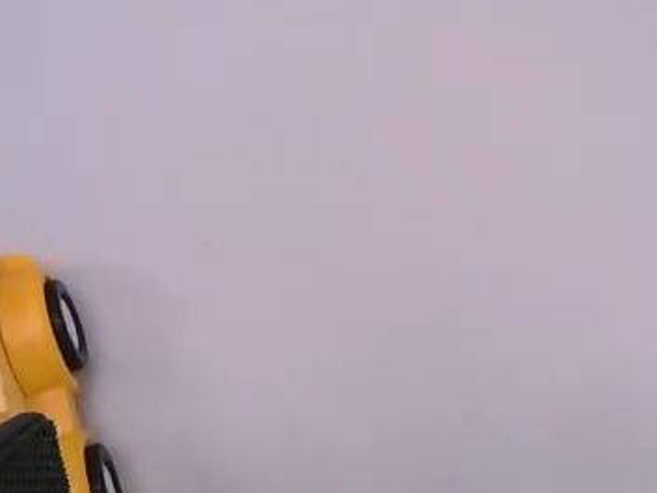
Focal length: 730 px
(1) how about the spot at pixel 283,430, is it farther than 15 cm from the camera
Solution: yep
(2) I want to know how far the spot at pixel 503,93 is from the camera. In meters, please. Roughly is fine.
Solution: 0.27 m
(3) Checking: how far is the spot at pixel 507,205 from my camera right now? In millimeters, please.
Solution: 256 mm
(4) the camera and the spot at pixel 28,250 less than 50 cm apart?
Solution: yep
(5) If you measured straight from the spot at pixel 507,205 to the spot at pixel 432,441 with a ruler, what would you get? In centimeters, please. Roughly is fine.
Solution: 9 cm
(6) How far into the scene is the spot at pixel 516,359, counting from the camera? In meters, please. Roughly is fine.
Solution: 0.24 m
